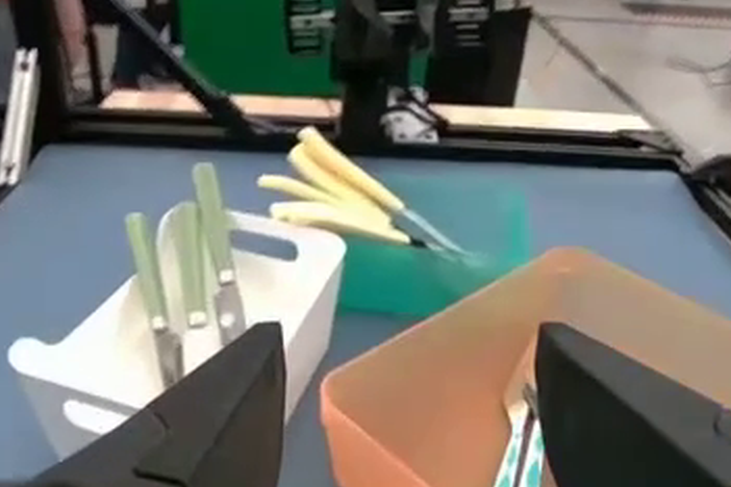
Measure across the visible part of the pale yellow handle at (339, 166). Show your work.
True span ≈ 10.6 cm
Endpoints: (299, 133), (396, 212)
Apparent span = √((396 − 299)² + (212 − 133)²) = 125 px
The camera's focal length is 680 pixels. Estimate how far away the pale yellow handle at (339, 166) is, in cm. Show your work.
Distance from the camera = focal length × true span / apparent span = 680 × 10.6 / 125 = 57.7 cm
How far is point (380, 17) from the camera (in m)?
0.550
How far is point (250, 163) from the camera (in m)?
0.749
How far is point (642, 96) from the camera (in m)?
3.585
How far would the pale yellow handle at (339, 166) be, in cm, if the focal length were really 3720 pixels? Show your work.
Distance from the camera = focal length × true span / apparent span = 3720 × 10.6 / 125 = 315.5 cm
